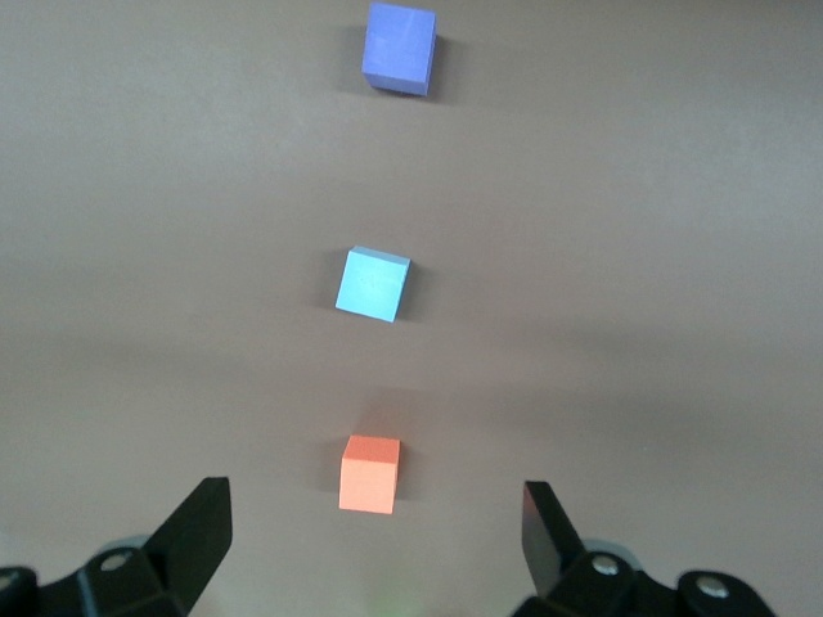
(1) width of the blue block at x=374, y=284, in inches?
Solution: The real width of the blue block at x=374, y=284 is roughly 2.4in.
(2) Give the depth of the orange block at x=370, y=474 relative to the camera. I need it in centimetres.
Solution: The orange block at x=370, y=474 sits 54.5cm from the camera.
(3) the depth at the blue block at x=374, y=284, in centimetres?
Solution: Along the camera's viewing axis, the blue block at x=374, y=284 is 49.9cm out.
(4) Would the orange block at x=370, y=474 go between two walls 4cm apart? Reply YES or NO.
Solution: NO
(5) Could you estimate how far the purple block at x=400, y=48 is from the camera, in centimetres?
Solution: The purple block at x=400, y=48 is at a depth of 45.2cm.
